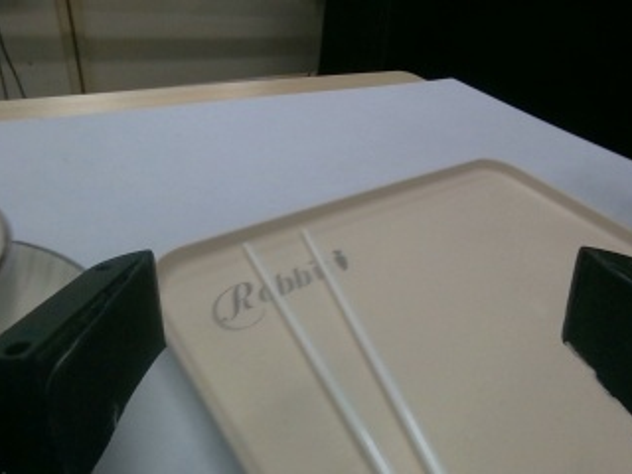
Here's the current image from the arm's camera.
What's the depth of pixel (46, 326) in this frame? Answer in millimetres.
62 millimetres.
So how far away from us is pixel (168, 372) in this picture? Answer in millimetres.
207 millimetres.
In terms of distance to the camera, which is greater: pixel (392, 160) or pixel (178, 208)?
Pixel (392, 160).
